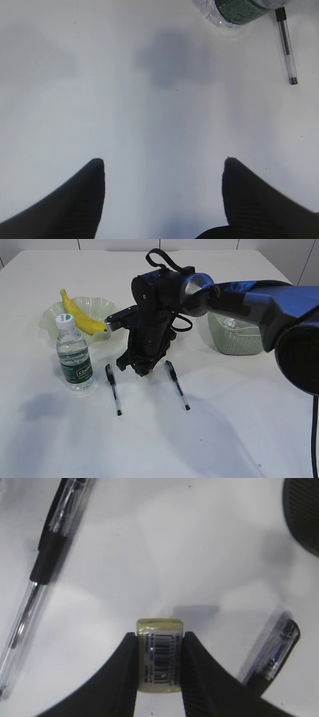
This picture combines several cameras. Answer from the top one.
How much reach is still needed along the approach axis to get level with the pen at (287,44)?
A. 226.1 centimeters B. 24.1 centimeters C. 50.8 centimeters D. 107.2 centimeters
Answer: B
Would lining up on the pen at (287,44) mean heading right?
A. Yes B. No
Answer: A
